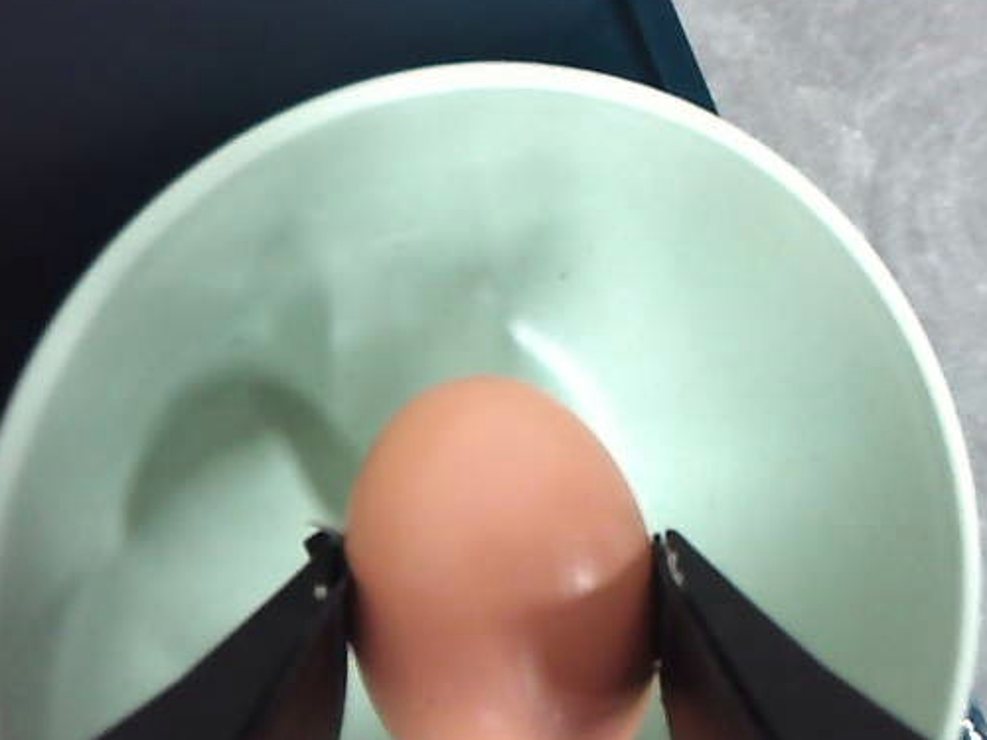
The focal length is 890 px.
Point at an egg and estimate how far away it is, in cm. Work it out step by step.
Position in the image: (500, 559)
Edge pixels: (355, 599), (651, 592)
Span in the image = √((651 − 355)² + (599 − 592)²) = 296 px
Real span ≈ 3.7 cm
Distance from the camera = focal length × real span / span in the image = 890 × 3.7 / 296 = 11.1 cm
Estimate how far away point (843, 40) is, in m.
0.209
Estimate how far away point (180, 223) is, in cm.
10.6
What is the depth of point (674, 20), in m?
0.192
